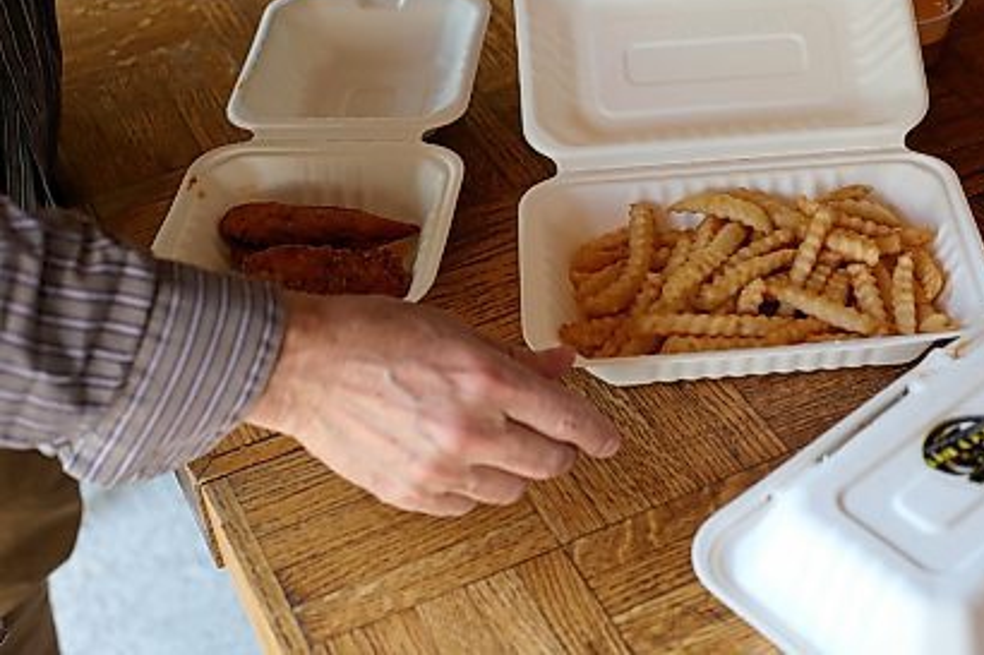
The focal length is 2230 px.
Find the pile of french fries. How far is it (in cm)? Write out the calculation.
Position in the image: (757, 277)
Endpoints: (574, 291), (934, 262)
Apparent size = sqrt((934 - 574)^2 + (291 - 262)^2) = 361 px
Physical size ≈ 18.4 cm
Depth = focal length * physical size / apparent size = 2230 * 18.4 / 361 = 113.7 cm
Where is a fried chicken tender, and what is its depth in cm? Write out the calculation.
Position in the image: (308, 226)
Endpoints: (222, 224), (418, 229)
Apparent size = sqrt((418 - 222)^2 + (229 - 224)^2) = 196 px
Physical size ≈ 10.6 cm
Depth = focal length * physical size / apparent size = 2230 * 10.6 / 196 = 120.6 cm
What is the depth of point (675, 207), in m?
1.17
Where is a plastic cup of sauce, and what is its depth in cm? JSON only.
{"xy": [934, 5], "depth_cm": 131.2}
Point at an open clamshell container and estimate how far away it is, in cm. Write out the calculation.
Position in the image: (730, 104)
Endpoints: (519, 56), (956, 176)
Apparent size = sqrt((956 - 519)^2 + (176 - 56)^2) = 453 px
Physical size ≈ 25.5 cm
Depth = focal length * physical size / apparent size = 2230 * 25.5 / 453 = 125.5 cm
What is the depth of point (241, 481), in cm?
110.3
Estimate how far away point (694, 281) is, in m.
1.13
